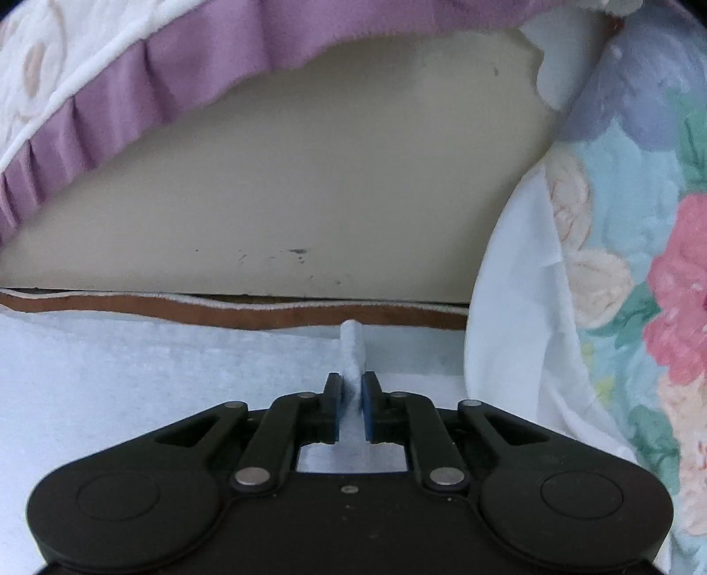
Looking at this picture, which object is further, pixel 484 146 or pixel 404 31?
pixel 484 146

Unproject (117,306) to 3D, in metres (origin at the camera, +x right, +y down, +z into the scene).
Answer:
(-0.202, 0.001, 0.236)

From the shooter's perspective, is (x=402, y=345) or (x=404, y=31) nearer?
(x=404, y=31)

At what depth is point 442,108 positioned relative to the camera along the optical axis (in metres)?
0.136

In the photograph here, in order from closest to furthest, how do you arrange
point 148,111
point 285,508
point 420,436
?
point 285,508, point 420,436, point 148,111

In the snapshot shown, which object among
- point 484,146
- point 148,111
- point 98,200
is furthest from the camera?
point 98,200

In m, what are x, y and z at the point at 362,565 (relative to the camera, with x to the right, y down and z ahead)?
(0.002, 0.038, 0.037)

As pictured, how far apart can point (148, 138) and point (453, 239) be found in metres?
0.193

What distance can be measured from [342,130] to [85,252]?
23.2cm

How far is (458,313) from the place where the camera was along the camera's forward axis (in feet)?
0.758

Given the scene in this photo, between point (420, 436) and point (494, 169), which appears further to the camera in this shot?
point (494, 169)

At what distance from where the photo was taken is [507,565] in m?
0.033

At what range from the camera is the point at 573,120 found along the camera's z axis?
4.86 inches

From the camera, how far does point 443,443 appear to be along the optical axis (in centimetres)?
6.8

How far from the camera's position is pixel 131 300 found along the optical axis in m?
0.238

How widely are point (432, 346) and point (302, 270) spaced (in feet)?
0.333

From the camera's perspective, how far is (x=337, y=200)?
0.593 ft

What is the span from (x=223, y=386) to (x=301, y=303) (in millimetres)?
82

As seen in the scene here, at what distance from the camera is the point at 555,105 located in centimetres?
12.5

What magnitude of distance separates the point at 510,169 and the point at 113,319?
312mm

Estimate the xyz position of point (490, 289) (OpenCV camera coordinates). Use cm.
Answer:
(8.5, -1.0, 18.6)

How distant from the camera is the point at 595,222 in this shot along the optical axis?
0.141m

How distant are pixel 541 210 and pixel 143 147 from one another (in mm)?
231
